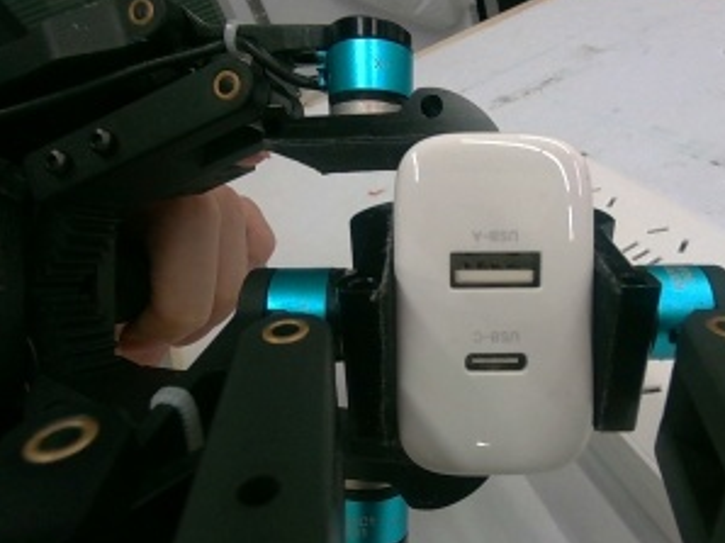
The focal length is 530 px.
Quick check: width of the white charger?
About 3.2 centimetres.

The white charger — how long is it?
5.5 centimetres end to end.

Range to the white charger?
Depth: 8.4 centimetres.

